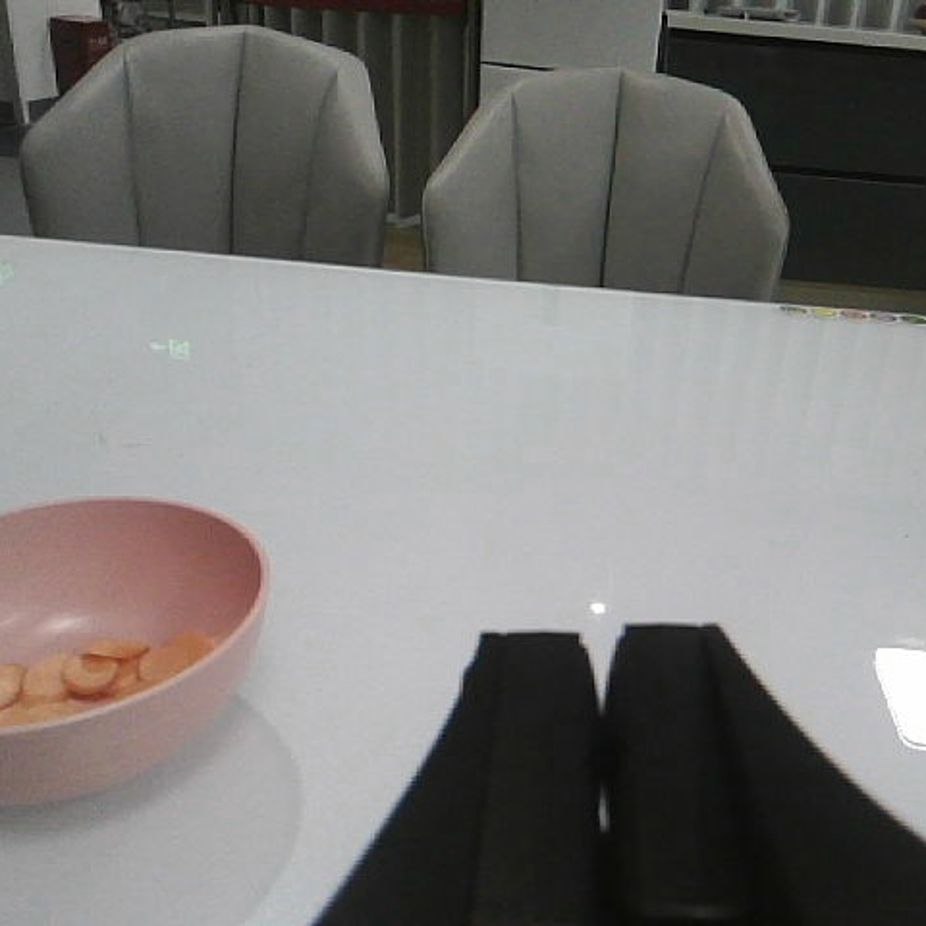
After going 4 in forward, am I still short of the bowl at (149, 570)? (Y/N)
Y.
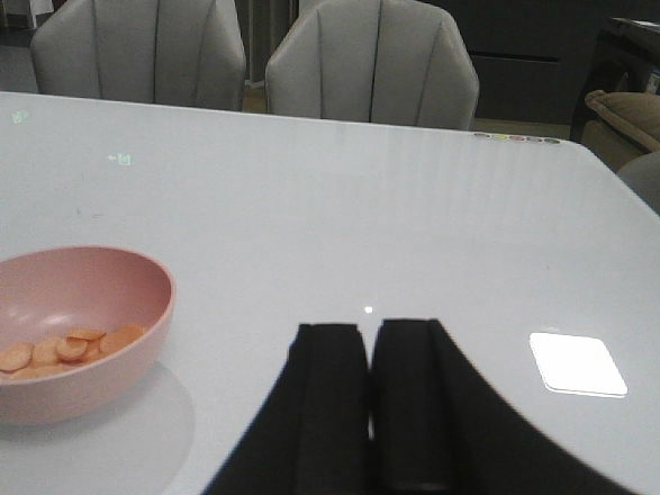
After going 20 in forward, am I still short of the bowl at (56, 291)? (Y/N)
N.
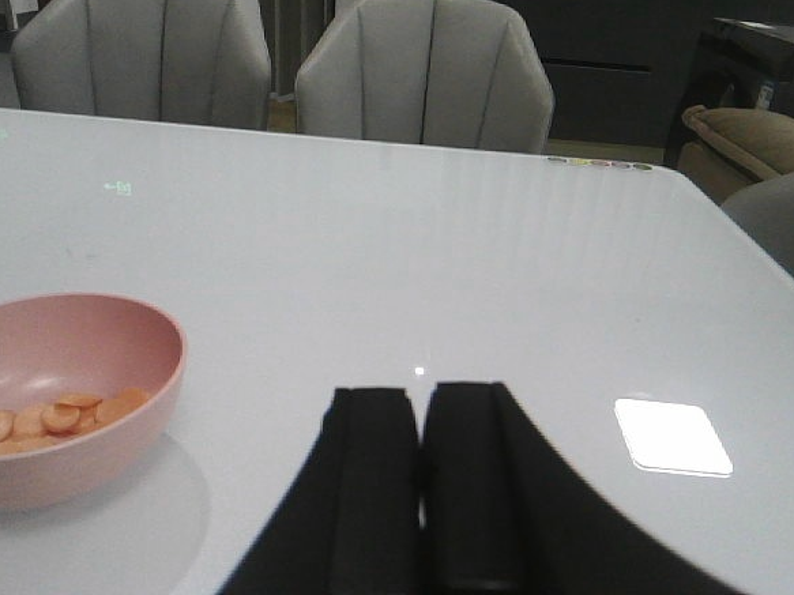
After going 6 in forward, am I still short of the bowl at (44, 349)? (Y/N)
Y.
